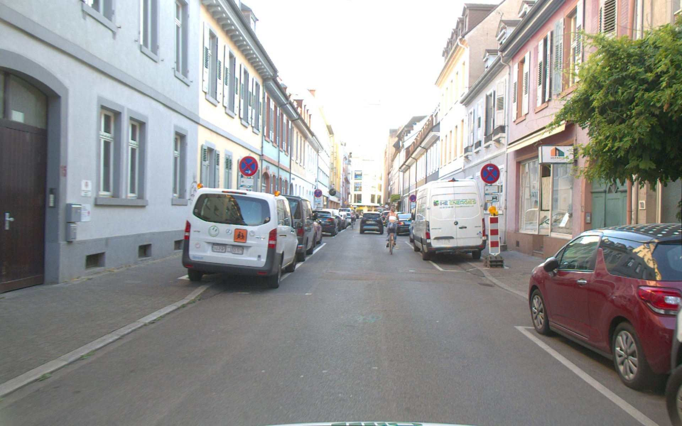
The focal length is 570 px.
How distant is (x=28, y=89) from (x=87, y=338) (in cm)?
544

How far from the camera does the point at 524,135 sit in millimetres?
22178

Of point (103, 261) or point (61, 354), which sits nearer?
point (61, 354)

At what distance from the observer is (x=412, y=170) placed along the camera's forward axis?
75048mm

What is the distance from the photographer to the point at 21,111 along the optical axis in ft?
32.9

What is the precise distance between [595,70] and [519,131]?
14.6 m

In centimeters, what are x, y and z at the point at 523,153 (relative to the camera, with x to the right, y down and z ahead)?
(685, -206, 2222)

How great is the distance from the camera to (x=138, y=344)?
6.81 meters

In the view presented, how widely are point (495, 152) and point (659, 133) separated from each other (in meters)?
18.8

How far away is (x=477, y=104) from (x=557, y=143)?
46.6ft

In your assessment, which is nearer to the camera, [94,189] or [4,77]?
[4,77]

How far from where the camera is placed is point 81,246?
434 inches

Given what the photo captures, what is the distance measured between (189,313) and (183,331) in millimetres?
1388

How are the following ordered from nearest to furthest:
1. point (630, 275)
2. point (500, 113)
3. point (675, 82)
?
point (630, 275), point (675, 82), point (500, 113)

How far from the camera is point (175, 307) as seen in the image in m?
9.26

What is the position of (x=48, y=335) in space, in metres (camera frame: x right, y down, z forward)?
(-3.58, 1.45, 6.90)

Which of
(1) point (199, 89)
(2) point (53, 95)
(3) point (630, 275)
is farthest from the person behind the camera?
(1) point (199, 89)

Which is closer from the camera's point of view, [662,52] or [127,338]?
[127,338]

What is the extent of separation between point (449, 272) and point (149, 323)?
1031 centimetres

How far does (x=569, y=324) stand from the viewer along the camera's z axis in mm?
7030

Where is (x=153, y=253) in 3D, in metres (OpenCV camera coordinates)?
(-4.97, 1.08, 14.80)

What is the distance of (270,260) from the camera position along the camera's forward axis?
1101 centimetres

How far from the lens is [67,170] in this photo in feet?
34.4
